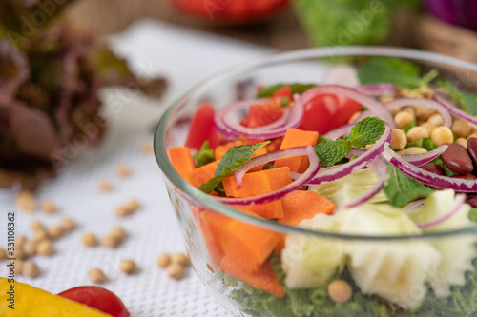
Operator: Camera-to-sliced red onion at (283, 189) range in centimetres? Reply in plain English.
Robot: Approximately 29.7 cm.
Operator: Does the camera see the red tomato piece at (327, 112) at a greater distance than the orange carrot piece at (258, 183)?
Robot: yes
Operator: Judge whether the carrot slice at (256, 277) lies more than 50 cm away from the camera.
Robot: no
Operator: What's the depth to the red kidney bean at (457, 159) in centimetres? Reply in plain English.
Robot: The depth is 31.6 cm.
